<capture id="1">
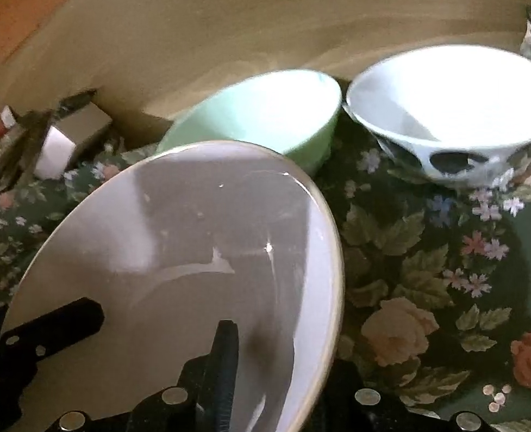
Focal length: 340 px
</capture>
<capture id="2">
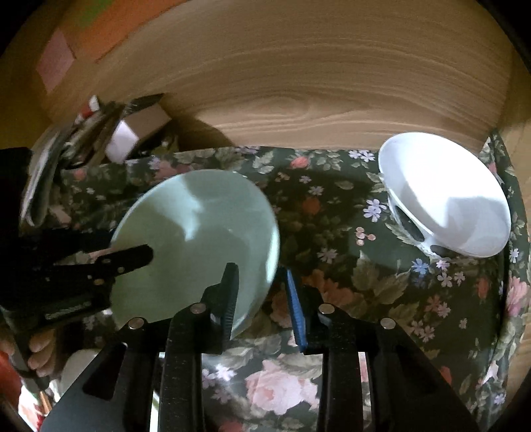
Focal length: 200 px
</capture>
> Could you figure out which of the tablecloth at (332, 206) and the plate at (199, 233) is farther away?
the tablecloth
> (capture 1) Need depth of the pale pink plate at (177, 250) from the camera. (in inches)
around 6.1 in
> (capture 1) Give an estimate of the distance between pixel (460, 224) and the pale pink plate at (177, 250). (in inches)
around 5.9 in
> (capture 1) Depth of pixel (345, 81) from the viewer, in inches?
around 10.9 in
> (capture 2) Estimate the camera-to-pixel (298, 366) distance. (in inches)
around 4.8 in
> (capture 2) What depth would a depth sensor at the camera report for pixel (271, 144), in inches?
around 10.5 in
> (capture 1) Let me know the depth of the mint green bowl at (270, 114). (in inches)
around 11.0 in
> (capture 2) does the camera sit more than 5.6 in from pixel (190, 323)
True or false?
false
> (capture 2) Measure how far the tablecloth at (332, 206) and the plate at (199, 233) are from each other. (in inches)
around 5.0 in
